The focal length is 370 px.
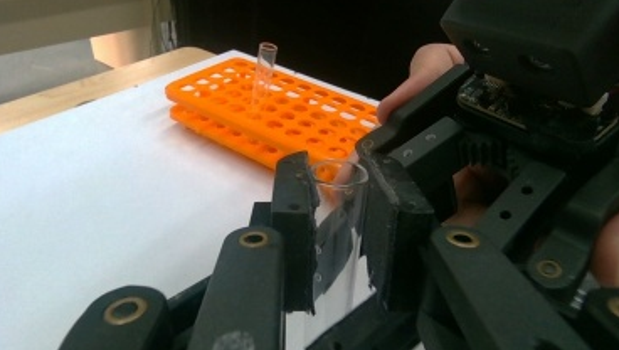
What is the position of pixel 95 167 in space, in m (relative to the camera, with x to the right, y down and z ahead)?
(-0.199, -0.007, 0.329)

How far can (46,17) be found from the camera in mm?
1364

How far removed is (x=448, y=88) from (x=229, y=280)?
119 millimetres

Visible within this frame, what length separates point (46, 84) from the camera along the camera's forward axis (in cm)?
178.6

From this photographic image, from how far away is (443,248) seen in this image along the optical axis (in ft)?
0.231

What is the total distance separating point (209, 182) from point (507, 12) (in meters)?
0.275

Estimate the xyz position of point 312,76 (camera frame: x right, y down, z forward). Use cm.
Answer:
(0.8, -35.3, 131.1)

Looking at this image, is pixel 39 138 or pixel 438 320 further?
pixel 39 138

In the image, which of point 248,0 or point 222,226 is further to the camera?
point 248,0

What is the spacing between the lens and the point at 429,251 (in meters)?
0.074

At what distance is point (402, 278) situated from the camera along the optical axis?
0.266ft

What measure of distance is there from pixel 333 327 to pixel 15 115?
0.485 m

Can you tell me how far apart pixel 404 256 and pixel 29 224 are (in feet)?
0.981

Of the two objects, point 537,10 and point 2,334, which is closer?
point 537,10

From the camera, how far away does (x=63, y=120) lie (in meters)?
0.383

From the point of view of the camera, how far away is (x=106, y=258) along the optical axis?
25.3 centimetres

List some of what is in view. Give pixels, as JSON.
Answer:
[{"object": "clear glass tube", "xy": [333, 229]}]

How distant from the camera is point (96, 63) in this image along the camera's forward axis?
205.7 cm
